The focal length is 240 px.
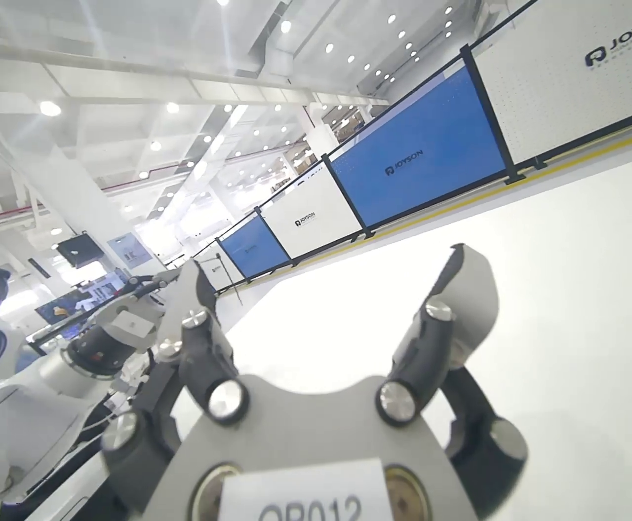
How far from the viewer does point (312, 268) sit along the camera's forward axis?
2.83 metres

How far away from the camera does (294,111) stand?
27.960ft

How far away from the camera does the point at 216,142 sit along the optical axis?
7218 millimetres

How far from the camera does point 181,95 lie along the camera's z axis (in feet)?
18.05

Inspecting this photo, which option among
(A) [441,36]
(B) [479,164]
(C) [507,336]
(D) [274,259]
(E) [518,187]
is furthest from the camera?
(A) [441,36]

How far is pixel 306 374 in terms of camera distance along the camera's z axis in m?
0.33

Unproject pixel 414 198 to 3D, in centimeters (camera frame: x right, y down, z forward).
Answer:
(100.7, -53.6, 233.8)

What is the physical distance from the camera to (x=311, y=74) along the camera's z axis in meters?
8.30

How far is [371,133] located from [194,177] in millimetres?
6708

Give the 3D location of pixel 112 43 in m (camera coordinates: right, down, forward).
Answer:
(-4.402, -4.371, 4.629)

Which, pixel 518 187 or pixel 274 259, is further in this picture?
pixel 274 259

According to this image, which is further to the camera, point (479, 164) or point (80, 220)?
point (80, 220)

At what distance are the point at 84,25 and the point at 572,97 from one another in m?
7.54

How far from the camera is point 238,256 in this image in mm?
3882

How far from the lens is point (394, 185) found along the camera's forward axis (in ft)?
7.74

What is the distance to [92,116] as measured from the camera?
488.0cm

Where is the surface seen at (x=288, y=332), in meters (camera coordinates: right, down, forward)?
(-0.065, 0.176, 0.472)

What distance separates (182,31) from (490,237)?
313.63 inches

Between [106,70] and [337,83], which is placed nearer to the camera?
[106,70]

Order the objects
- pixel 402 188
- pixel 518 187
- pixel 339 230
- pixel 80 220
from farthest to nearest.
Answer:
pixel 80 220, pixel 339 230, pixel 402 188, pixel 518 187

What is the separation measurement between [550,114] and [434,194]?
0.91 m

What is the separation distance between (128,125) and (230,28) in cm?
369.3

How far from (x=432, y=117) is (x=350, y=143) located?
2.487 feet
